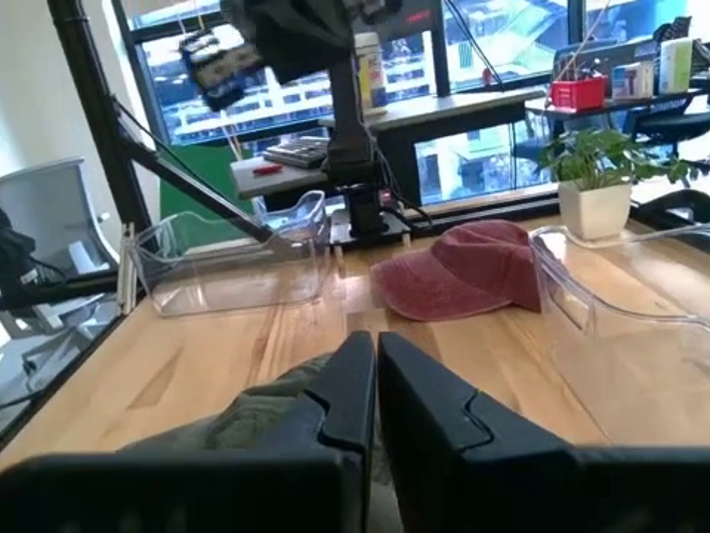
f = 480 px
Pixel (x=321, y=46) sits 33 cm from the camera.
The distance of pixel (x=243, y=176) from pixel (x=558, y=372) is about 97 cm.
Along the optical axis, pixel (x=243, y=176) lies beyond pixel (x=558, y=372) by 80 cm.
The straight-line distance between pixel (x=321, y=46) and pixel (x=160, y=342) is 40 cm.
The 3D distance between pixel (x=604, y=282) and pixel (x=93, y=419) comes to 53 cm.
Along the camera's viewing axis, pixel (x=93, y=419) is 43 cm out.
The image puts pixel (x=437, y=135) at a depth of 119 cm.
